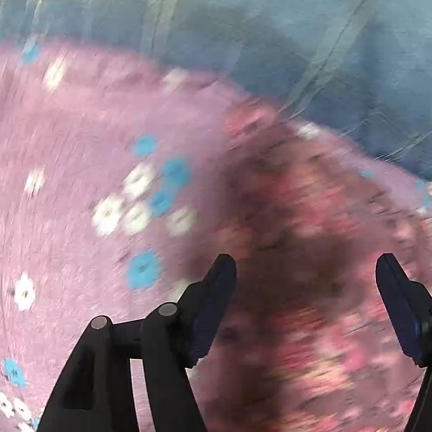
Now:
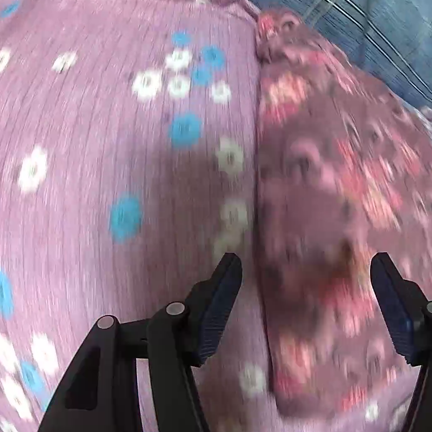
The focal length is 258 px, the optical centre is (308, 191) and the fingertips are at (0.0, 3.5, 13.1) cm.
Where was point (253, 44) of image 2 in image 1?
[222, 148]
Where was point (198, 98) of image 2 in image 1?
[157, 232]
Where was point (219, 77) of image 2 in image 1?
[182, 201]
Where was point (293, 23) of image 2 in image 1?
[261, 123]
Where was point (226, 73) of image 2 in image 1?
[190, 192]
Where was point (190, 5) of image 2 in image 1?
[158, 94]
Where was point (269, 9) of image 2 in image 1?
[240, 102]
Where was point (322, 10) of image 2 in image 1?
[314, 88]
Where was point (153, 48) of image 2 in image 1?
[117, 162]
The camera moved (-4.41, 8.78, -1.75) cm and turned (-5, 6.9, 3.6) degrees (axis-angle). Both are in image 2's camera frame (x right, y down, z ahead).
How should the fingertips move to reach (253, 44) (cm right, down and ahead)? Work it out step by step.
Match in image 1: (222, 148)
Lens distortion: too large to triangulate
Depth by eye ≈ 21.7 cm
Right of the camera ≈ -5.3 cm
Down from the camera ≈ -14.2 cm
From the fingertips = (right, down, depth) − fingertips = (-5.3, -14.2, 21.7) − (0.0, 3.5, 13.1) = (-5.3, -17.7, 8.6) cm
Between the fingers? no
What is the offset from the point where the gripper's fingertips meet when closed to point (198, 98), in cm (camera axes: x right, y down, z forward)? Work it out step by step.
Match in image 1: (157, 232)
Lens distortion: too large to triangulate
Depth by eye ≈ 16.5 cm
Right of the camera ≈ -7.9 cm
Down from the camera ≈ -6.7 cm
From the fingertips = (right, down, depth) − fingertips = (-7.9, -6.7, 16.5) − (0.0, 3.5, 13.1) = (-7.9, -10.2, 3.4) cm
Between the fingers? no
